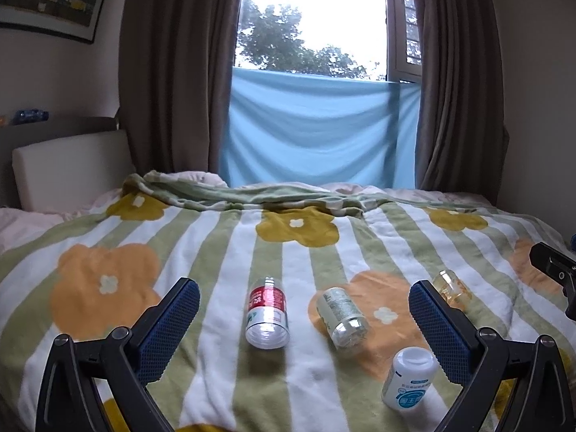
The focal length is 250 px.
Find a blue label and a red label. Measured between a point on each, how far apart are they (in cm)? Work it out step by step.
Blue label: at (407, 399), depth ≈ 22.1 cm
Red label: at (264, 296), depth ≈ 37.4 cm
Difference in the image plane ≈ 21.3 cm
Depth difference = 37.4 - 22.1 = 15.3 cm
Straight-line distance = √(difference in the image plane² + depth difference²) = √(21.3² + 15.3²) = 26.2 cm
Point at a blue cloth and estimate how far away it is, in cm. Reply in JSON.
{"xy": [306, 128], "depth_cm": 123.8}
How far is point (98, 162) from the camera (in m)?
0.725
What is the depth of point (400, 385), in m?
0.224
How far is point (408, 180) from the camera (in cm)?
134.7
